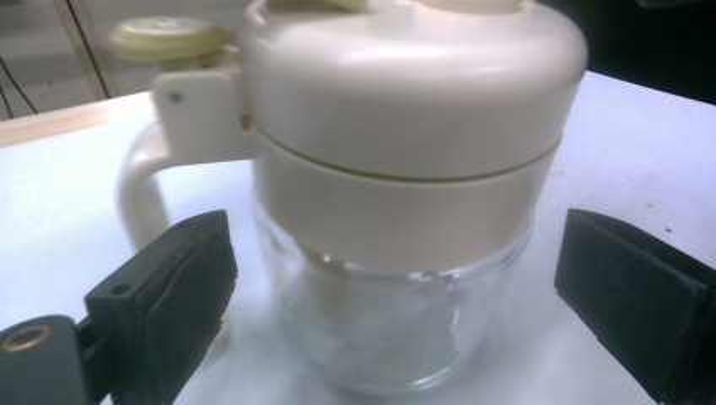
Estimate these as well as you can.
Report the depth value at pixel (x=191, y=86). Answer in millimeters.
75 millimeters.
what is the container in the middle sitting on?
it's sitting on a white tabletop.
Tell me the distance between the camera and pixel (x=108, y=51). Answer in millimeters.
1156 millimeters.
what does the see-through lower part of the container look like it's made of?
it looks like clear glass or clear plastic.
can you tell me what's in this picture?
a clear container with a cream top and a side handle stands on a white surface, with two dark gripper fingers on either side of it.
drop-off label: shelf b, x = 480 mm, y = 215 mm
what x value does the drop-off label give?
480 mm
Compute the depth of the cream handle located at (x=139, y=184) in camera coordinates. Answer in millimeters.
89 millimeters.
